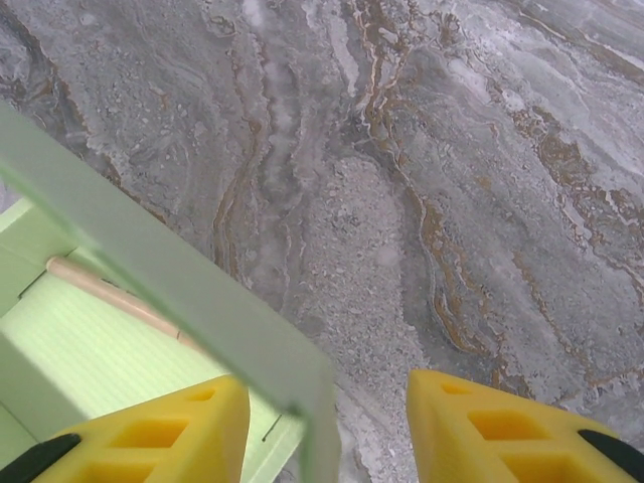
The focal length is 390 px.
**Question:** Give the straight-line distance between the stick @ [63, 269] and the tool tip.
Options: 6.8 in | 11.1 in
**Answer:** 6.8 in

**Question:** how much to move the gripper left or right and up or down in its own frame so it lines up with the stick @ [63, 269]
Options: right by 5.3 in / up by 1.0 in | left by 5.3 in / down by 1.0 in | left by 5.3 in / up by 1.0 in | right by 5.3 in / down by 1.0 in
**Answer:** left by 5.3 in / down by 1.0 in

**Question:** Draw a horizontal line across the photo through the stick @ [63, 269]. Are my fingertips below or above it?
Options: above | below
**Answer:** below

